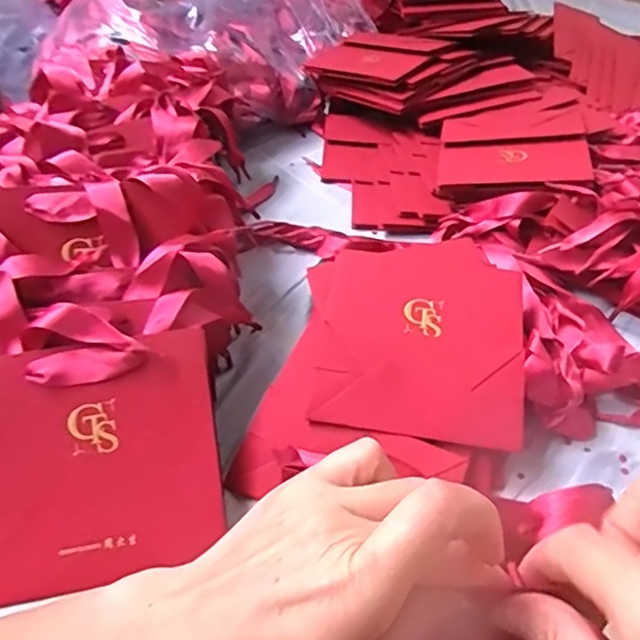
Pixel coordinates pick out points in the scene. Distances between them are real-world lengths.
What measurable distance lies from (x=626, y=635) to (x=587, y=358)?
28.7cm

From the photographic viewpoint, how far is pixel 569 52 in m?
0.74

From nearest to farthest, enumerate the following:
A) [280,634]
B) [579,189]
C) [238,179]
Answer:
[280,634] < [579,189] < [238,179]

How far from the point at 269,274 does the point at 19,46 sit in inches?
18.57

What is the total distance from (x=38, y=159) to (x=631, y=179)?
19.03 inches

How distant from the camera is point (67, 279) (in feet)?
1.34

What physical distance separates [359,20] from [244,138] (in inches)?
11.19

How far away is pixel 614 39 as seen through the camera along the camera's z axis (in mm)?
745

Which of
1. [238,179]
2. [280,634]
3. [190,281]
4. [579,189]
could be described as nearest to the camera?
[280,634]

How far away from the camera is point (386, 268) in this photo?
46.1 centimetres

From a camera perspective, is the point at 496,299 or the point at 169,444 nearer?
the point at 169,444

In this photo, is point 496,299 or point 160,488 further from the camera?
point 496,299

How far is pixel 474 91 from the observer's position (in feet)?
2.22

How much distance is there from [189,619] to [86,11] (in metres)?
0.68

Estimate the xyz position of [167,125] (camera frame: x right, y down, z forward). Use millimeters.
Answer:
(-127, -163, 510)

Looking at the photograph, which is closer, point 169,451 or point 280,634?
point 280,634

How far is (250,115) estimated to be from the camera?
66.9 cm

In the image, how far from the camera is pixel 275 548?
0.20m

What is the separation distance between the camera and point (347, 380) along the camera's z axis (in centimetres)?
40.1

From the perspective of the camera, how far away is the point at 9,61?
0.75 metres

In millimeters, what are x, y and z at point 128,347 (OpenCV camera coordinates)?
(-115, 16, 376)

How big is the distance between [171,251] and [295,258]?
0.17 metres

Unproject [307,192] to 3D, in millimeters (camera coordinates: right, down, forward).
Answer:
(-13, -136, 641)
